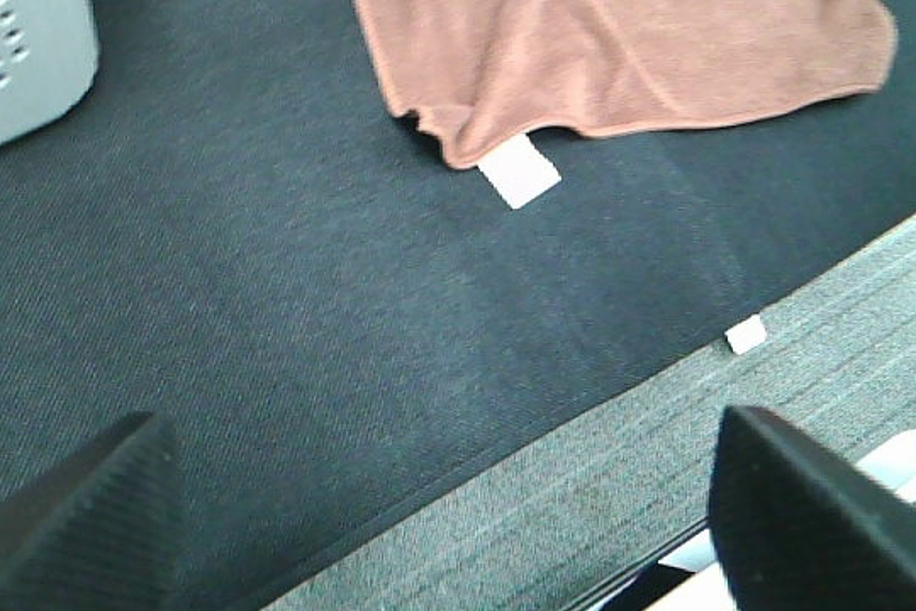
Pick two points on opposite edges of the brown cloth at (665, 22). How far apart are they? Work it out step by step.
Physical span ≈ 31.9 cm
Opposite edges: (362, 22), (893, 22)
Apparent span = 893 - 362 = 531 px
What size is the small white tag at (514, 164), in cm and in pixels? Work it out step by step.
Physical span ≈ 3.1 cm
Opposite edges: (499, 146), (538, 193)
Apparent span = √((538 - 499)² + (193 - 146)²) = 61 px
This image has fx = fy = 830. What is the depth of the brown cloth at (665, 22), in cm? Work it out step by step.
Distance from the camera = focal length × physical span / apparent span = 830 × 31.9 / 531 = 49.9 cm
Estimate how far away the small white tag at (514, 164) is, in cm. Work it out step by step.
Distance from the camera = focal length × physical span / apparent span = 830 × 3.1 / 61 = 42.2 cm
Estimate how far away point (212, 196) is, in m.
0.381
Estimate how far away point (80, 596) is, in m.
0.090
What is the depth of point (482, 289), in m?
0.386
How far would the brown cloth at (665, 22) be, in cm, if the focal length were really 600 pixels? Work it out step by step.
Distance from the camera = focal length × physical span / apparent span = 600 × 31.9 / 531 = 36.0 cm
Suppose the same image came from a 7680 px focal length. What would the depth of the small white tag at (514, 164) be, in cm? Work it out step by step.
Distance from the camera = focal length × physical span / apparent span = 7680 × 3.1 / 61 = 390.3 cm
